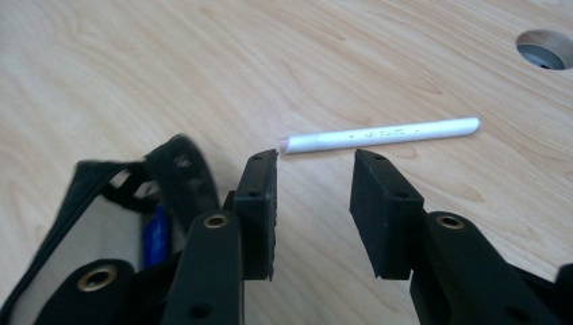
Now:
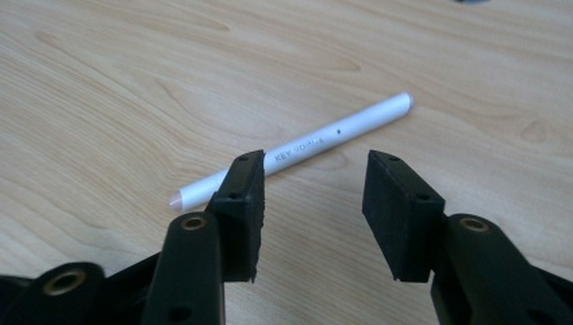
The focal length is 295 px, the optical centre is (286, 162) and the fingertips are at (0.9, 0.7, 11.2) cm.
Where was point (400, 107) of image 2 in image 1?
[467, 128]
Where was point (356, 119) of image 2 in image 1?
[428, 127]
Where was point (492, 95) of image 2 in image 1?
[547, 140]
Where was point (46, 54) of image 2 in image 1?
[205, 23]
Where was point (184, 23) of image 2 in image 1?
[312, 27]
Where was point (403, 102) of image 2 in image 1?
[470, 125]
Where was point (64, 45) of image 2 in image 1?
[219, 19]
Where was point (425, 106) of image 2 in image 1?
[488, 133]
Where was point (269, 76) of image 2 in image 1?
[369, 80]
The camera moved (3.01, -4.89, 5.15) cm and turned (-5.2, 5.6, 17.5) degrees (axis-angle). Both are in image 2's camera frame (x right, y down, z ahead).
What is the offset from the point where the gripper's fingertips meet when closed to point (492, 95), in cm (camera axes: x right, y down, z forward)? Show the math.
In image 1: (547, 140)
Lens distortion: small
Without the rotation = (547, 140) rotated by (5.2, -5.6, -17.5) degrees = (484, 46)
Disparity in y = 46 - 95 = -49 px
Pixels from centre = 46 - 162 = -116 px
Depth = (focal length * move down - pixels from centre * move ahead) / disparity = (295 * (-4.89) - (-116) * 5.15) / (-49) = (-1442.55 - (-597.4)) / (-49) = -845.15 / (-49) = 17.2 cm
Right of the camera: about 12.2 cm
Down from the camera: about -3.9 cm
From the fingertips = (right, down, depth) - fingertips = (12.2, -3.9, 17.2) - (0.9, 0.7, 11.2) = (11.3, -4.6, 6.0) cm
Between the fingers? no
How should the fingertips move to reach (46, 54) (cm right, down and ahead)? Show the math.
In image 1: (205, 23)
Lens distortion: small
Without the rotation = (205, 23) rotated by (5.2, -5.6, -17.5) degrees = (123, 21)
Disparity in x = 123 - 46 = 77 px
Pixels from centre = 123 - 286 = -163 px
Depth = (focal length * move right - pixels from centre * move ahead) / disparity = (295 * 3.01 - (-163) * 5.15) / 77 = (887.95 - (-839.45)) / 77 = 1727.4 / 77 = 22.4 cm
Right of the camera: about -18.4 cm
Down from the camera: about -8.3 cm
From the fingertips = (right, down, depth) - fingertips = (-18.4, -8.3, 22.4) - (0.9, 0.7, 11.2) = (-19.3, -9.0, 11.2) cm
Between the fingers? no
